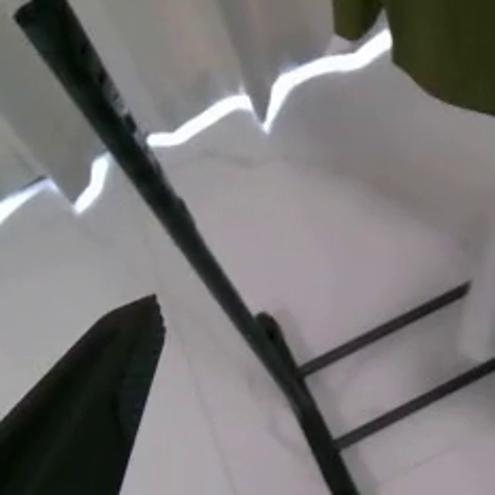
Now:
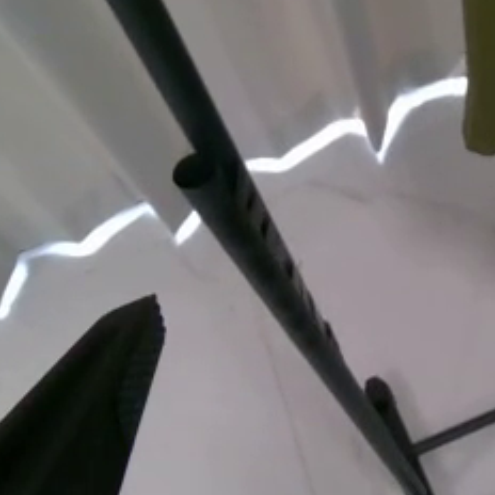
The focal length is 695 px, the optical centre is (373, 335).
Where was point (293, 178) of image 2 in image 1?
[187, 150]
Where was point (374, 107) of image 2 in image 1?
[257, 83]
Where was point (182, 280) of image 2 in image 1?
[85, 247]
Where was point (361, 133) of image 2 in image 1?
[248, 108]
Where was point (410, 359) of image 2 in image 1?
[297, 293]
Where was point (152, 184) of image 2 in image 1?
[51, 157]
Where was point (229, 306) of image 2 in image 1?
[128, 265]
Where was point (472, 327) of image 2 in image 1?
[350, 266]
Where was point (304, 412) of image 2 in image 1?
[200, 352]
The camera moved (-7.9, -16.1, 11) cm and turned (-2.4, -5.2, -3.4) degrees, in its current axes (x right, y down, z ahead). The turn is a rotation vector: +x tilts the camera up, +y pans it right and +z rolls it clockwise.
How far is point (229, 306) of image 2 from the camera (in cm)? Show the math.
Same point in image 1: (128, 265)
Lens distortion: small
Corrected for the turn = (128, 265) rotated by (2.4, 5.2, 3.4) degrees = (201, 225)
Parallax in y = 225 - 306 = -81 px
Pixels from centre = 225 - 335 = -110 px
Depth = (focal length * move down - pixels from centre * move ahead) / parallax = (695 * (-16.1) - (-110) * 11) / (-81) = (-11189.5 - (-1210)) / (-81) = -9979.5 / (-81) = 123.2 cm
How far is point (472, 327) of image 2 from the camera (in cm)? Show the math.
Same point in image 1: (350, 266)
Lens distortion: small
Corrected for the turn = (350, 266) rotated by (2.4, 5.2, 3.4) degrees = (418, 237)
Parallax in y = 237 - 327 = -90 px
Pixels from centre = 237 - 335 = -98 px
Depth = (focal length * move down - pixels from centre * move ahead) / parallax = (695 * (-16.1) - (-98) * 11) / (-90) = (-11189.5 - (-1078)) / (-90) = -10111.5 / (-90) = 112.3 cm
